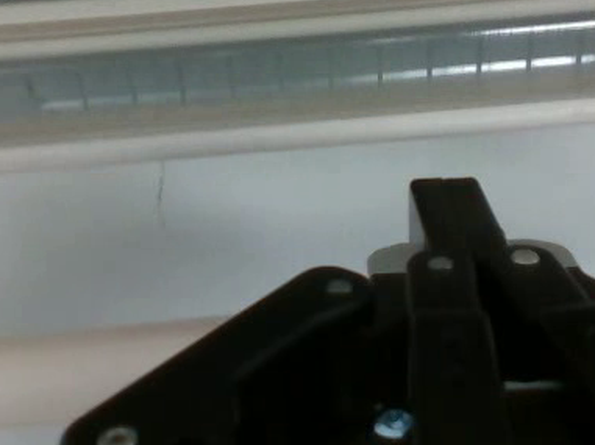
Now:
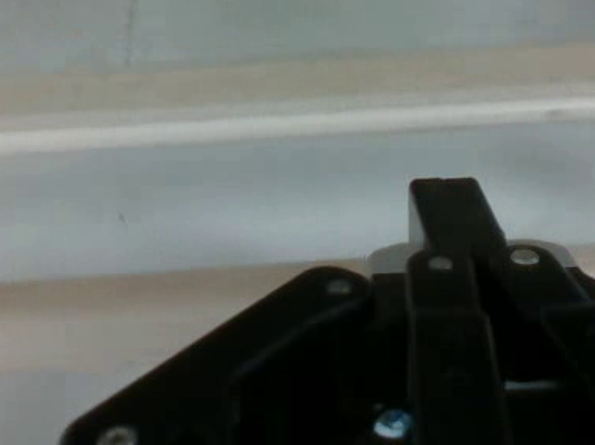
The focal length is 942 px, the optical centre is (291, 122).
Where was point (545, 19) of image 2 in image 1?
[558, 138]
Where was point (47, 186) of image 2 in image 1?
[87, 317]
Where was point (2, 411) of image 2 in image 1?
out of view
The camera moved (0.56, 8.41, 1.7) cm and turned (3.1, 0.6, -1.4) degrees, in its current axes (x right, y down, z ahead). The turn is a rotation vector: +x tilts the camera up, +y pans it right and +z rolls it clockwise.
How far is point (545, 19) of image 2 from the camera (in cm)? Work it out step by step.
In image 1: (558, 138)
Lens distortion: small
With the camera's turn undone = (558, 138) rotated by (-3.1, -0.6, 1.4) degrees = (547, 195)
Shift in y = 195 - 19 = 176 px
Pixels from centre = 195 - 122 = 73 px
Depth = (focal length * move down - pixels from centre * move ahead) / shift = (942 * 8.41 - 73 * 1.7) / 176 = (7922.22 - 124.1) / 176 = 7798.12 / 176 = 44.3 cm
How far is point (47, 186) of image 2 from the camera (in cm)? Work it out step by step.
In image 1: (87, 317)
Lens distortion: small
With the camera's turn undone = (87, 317) rotated by (-3.1, -0.6, 1.4) degrees = (69, 366)
Shift in y = 366 - 186 = 180 px
Pixels from centre = 366 - 122 = 244 px
Depth = (focal length * move down - pixels from centre * move ahead) / shift = (942 * 8.41 - 244 * 1.7) / 180 = (7922.22 - 414.8) / 180 = 7507.42 / 180 = 41.7 cm
